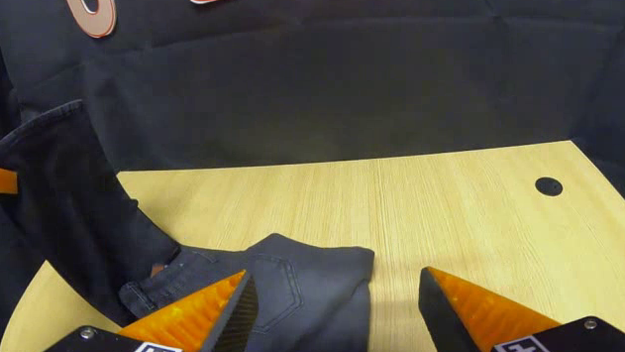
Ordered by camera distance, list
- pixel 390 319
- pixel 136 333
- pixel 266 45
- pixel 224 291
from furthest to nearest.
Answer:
pixel 266 45, pixel 390 319, pixel 224 291, pixel 136 333

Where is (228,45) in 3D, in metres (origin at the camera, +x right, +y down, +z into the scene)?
(-0.146, -0.246, 0.477)

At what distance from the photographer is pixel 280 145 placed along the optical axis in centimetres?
61.9

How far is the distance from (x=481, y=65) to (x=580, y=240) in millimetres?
350

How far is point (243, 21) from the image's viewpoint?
1.445 feet

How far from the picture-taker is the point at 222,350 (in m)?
0.10

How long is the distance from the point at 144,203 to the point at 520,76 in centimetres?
80.2

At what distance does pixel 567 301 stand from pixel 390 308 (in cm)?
23.1

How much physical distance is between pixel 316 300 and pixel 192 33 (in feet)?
1.66

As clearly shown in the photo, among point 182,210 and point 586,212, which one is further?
point 182,210

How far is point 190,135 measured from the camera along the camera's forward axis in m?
0.65

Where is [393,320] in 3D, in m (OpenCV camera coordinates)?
(0.094, 0.200, 0.336)

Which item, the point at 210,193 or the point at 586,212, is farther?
the point at 210,193

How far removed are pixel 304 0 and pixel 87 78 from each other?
583 millimetres

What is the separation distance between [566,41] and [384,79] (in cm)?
33.9

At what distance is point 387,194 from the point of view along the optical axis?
51.4 cm

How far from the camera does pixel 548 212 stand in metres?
0.39

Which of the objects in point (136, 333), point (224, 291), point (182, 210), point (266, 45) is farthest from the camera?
point (182, 210)

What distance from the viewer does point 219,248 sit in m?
0.49

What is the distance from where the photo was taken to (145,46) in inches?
19.93

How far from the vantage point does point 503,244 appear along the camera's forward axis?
0.38 meters

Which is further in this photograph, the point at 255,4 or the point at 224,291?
the point at 255,4

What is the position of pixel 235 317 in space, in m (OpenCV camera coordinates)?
(-0.033, 0.068, 0.118)
